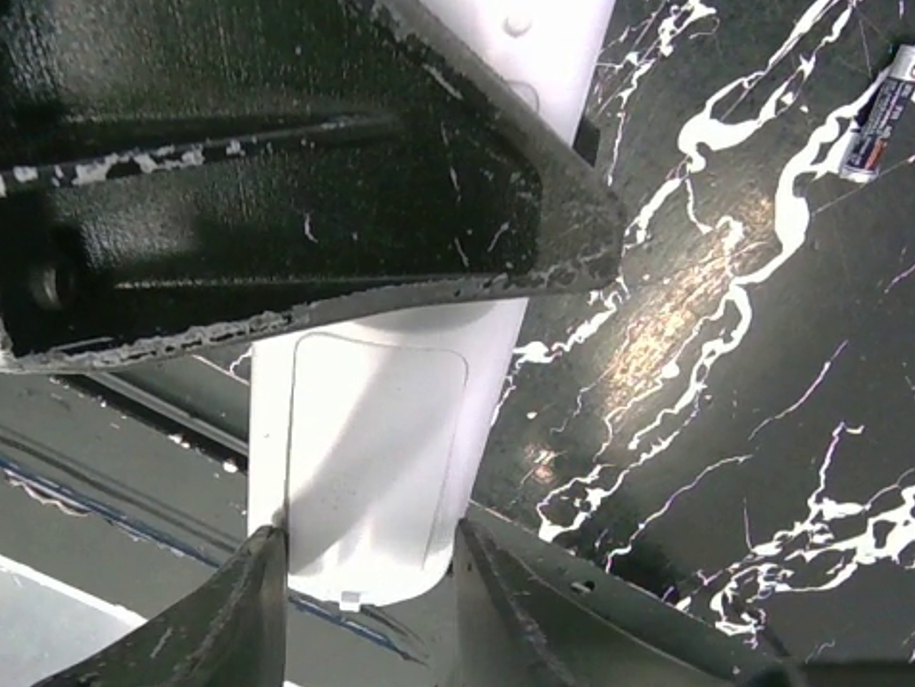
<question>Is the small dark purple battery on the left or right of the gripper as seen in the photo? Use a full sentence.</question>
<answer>The lateral correction needed for the small dark purple battery is to the right.</answer>
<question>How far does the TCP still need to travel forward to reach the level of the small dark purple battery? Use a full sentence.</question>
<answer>Along where the gripper points, the separation between its tips and the small dark purple battery is 0.163 metres.</answer>
